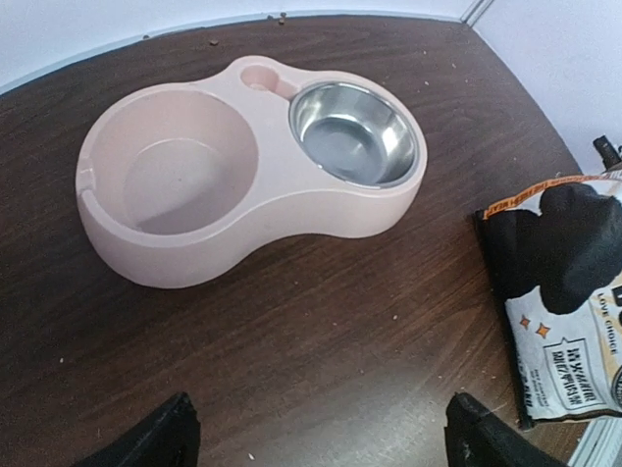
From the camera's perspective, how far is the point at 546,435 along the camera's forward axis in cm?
26.7

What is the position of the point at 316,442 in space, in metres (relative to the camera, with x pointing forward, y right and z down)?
(0.211, 0.003, 0.154)

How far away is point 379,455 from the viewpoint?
0.22 metres

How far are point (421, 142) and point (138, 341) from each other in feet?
0.94

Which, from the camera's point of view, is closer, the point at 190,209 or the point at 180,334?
the point at 180,334

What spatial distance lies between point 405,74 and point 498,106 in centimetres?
19.4

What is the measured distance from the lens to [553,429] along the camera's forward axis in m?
0.27

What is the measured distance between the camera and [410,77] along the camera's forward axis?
1.341ft

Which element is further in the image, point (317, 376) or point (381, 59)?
point (381, 59)

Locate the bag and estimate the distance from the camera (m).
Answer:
[566, 293], 0.215 m

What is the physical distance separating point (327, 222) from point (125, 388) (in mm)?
198

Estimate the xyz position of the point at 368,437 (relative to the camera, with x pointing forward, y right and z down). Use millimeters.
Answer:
(222, 44, 159)

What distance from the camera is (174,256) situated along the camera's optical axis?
194 mm

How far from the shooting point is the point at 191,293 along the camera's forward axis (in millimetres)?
227

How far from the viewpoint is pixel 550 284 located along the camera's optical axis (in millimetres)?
231

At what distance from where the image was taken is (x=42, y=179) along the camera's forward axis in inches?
8.61

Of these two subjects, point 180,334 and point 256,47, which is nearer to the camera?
point 180,334

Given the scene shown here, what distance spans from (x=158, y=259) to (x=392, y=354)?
0.19m
